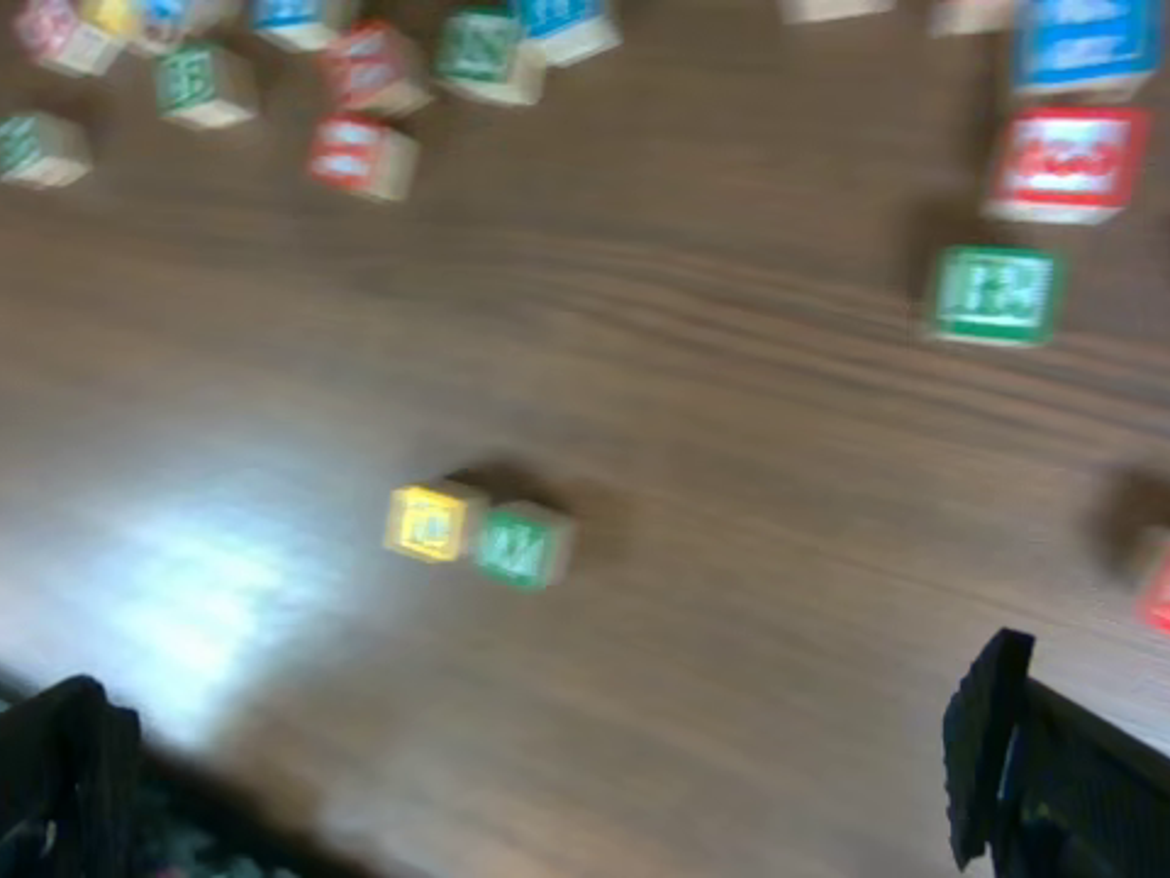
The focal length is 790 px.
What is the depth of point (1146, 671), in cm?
28.1
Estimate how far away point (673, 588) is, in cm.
35.2
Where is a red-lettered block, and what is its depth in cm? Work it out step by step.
Pixel: (364, 154)
Edges: (316, 143), (412, 169)
Apparent size = √((412 − 316)² + (169 − 143)²) = 99 px
Physical size ≈ 4.7 cm
Depth = focal length × physical size ÷ apparent size = 790 × 4.7 ÷ 99 = 37.5 cm
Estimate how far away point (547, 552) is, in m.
0.35
